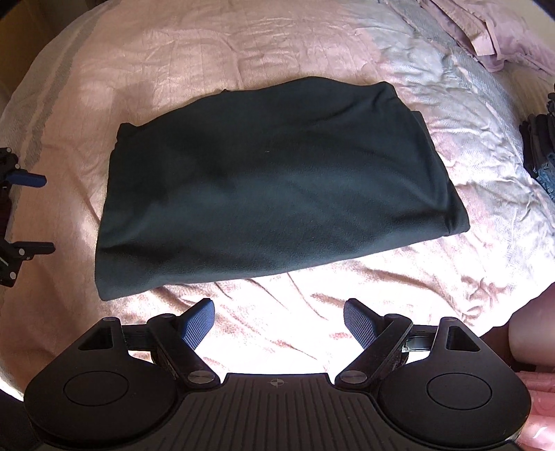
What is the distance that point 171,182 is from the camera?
262 mm

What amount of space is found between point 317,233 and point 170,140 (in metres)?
0.214

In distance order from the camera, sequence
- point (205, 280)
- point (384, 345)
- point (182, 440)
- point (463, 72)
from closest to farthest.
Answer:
point (182, 440), point (384, 345), point (205, 280), point (463, 72)

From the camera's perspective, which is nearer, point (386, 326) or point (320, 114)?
point (386, 326)

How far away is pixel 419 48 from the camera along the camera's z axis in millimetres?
432

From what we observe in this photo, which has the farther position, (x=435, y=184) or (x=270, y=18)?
(x=270, y=18)

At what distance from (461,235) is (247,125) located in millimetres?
319

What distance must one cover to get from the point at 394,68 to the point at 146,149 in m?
0.478

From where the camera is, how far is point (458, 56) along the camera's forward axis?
43.3 cm

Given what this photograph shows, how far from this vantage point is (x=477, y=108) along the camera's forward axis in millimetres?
361

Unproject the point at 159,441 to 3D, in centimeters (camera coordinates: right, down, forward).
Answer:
(-2.3, 3.8, 3.4)

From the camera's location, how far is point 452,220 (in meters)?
0.277

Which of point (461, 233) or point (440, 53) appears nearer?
point (461, 233)

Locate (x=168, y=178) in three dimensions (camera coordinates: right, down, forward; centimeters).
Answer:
(-12.7, -7.0, 26.4)

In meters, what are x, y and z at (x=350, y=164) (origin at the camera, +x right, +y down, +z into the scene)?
(0.079, -0.087, 0.280)

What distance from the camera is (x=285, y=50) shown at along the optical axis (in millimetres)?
389

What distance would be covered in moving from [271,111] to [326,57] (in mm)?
220

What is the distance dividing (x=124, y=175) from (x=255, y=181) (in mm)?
170

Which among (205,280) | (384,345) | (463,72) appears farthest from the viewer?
(463,72)

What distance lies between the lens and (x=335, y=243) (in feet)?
0.866

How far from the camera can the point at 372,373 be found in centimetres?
5.9

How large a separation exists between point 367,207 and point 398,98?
0.221m

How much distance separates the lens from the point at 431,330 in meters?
0.077
